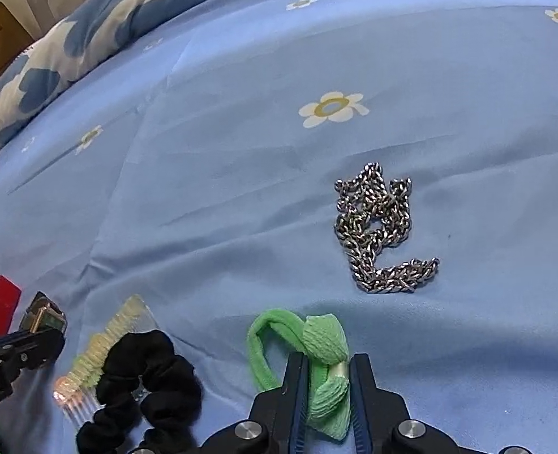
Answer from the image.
Depth comparison of the spot at (101, 321) and the spot at (366, 344): the farther is the spot at (101, 321).
Measured from the camera, the spot at (493, 390) is 0.094 m away.
The distance between the lens and the spot at (203, 313) is 0.166 m.
The z-distance from the camera to the spot at (389, 187) is 0.174 m.
